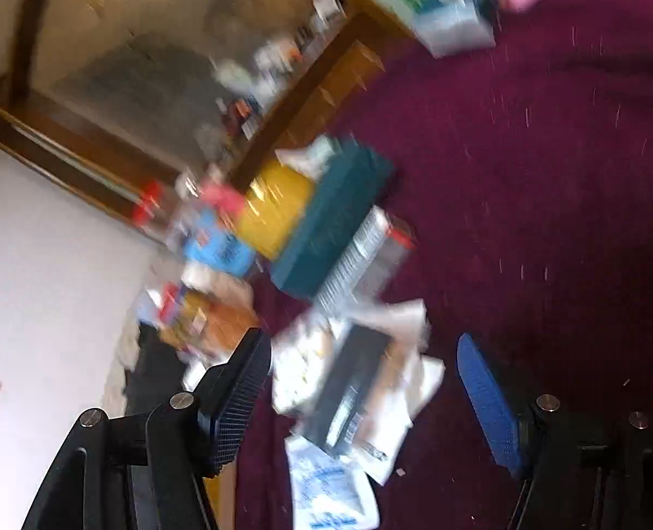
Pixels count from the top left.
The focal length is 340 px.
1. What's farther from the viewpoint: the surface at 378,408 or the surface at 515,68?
The more distant is the surface at 515,68.
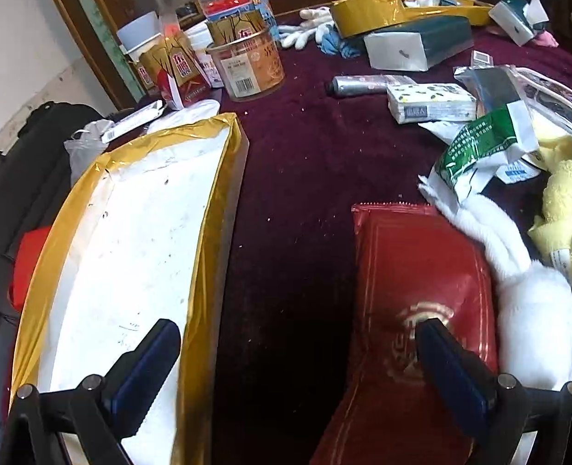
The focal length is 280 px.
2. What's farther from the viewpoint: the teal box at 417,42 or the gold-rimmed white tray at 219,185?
The more distant is the teal box.
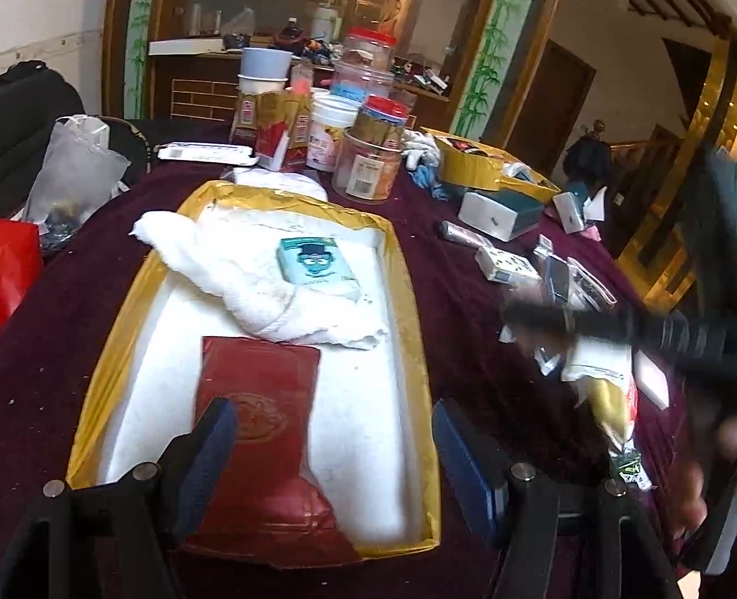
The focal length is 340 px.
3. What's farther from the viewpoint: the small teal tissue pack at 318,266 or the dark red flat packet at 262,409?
The more distant is the small teal tissue pack.
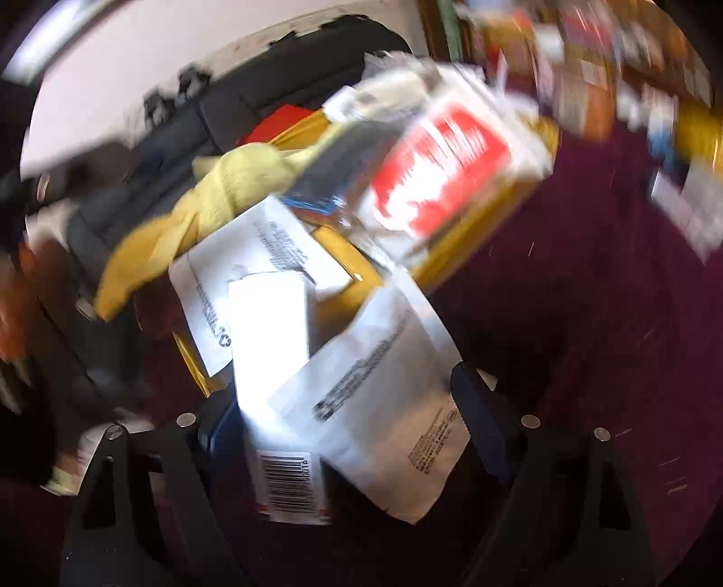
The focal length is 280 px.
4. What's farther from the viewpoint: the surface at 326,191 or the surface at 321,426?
The more distant is the surface at 326,191.
